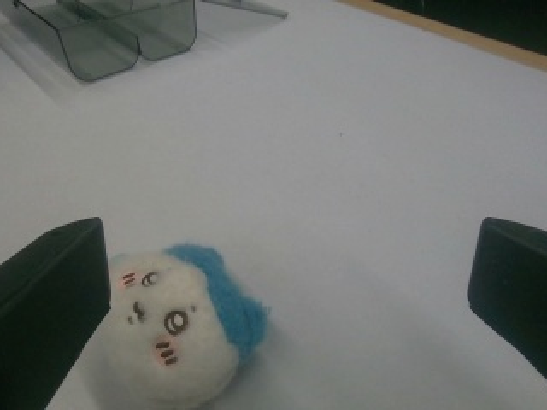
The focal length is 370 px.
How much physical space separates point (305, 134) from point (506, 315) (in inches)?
7.65

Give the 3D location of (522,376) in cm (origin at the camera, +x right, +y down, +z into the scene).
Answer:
(9.7, 6.7, 15.2)

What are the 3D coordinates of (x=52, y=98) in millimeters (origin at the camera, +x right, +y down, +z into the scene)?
(-171, -83, 273)

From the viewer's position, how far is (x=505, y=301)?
8.4cm

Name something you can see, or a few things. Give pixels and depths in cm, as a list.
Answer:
- toy (180, 330): 12.0 cm

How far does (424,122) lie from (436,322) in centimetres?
16.6

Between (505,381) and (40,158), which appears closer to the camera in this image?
(505,381)

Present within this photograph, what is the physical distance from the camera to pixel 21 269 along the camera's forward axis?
6.4cm

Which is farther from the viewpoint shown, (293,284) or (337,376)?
(293,284)

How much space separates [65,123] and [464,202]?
0.864 ft

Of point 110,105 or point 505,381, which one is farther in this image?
point 110,105

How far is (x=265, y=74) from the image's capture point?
32.2 centimetres

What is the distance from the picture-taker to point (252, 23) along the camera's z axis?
1.338ft

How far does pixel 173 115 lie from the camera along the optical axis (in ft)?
0.88

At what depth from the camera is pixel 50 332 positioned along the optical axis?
64mm

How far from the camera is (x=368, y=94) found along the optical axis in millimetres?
306

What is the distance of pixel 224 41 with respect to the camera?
36.7cm

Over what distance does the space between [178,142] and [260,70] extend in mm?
124
